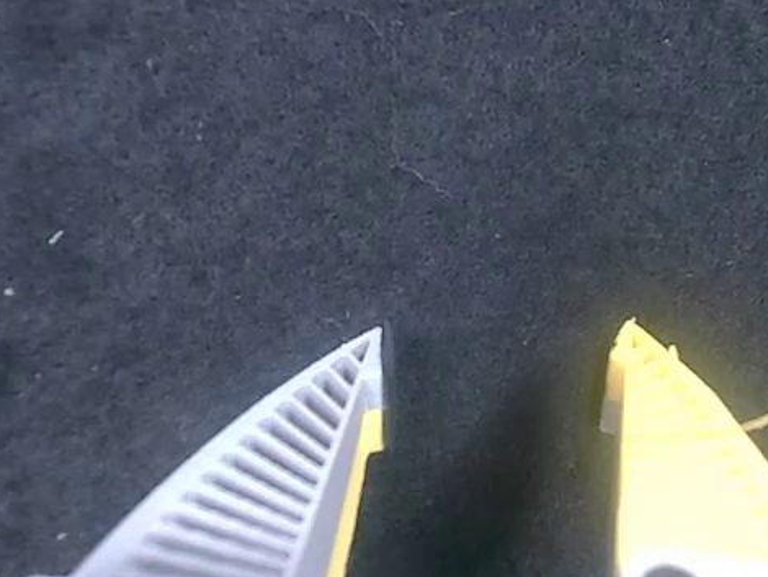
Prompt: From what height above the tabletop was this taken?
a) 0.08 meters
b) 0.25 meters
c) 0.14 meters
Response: c) 0.14 meters

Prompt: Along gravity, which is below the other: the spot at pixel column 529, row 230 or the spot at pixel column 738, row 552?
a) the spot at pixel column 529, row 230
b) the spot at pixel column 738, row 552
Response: a) the spot at pixel column 529, row 230

